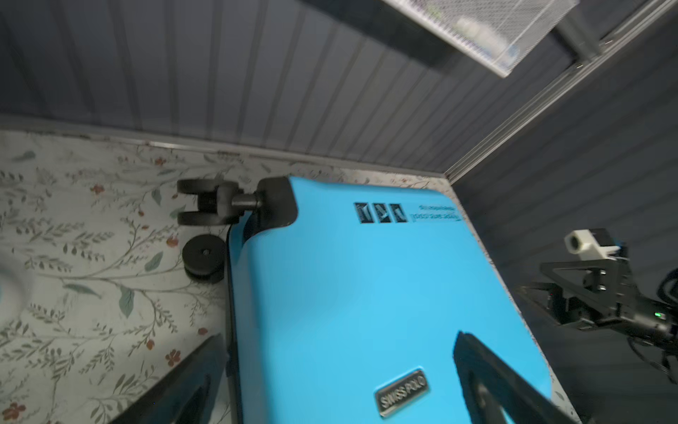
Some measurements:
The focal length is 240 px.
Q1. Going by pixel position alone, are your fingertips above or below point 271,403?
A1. Above

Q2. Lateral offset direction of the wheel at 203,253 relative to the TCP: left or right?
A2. Left

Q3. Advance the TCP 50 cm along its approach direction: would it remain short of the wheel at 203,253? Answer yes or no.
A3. No

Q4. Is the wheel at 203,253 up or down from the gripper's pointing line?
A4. Down

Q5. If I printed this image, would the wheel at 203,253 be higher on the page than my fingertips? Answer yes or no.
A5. Yes

